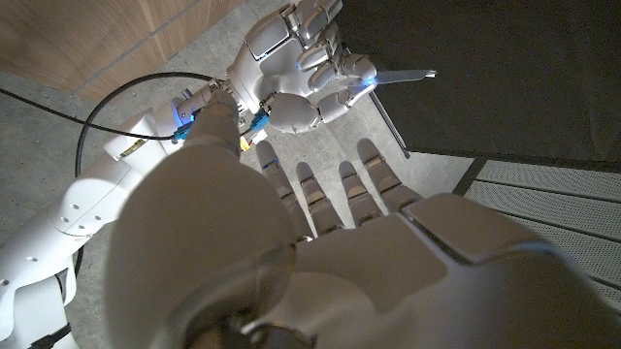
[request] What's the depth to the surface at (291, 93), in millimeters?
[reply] approximately 243 mm
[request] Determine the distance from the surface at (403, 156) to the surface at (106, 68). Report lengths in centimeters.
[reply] approximately 124.7 cm
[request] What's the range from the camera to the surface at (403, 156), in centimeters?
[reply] approximately 122.4 cm
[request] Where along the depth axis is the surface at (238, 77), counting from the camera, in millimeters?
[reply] approximately 248 mm
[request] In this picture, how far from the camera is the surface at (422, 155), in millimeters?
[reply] approximately 1289 mm
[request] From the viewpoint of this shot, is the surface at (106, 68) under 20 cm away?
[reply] no
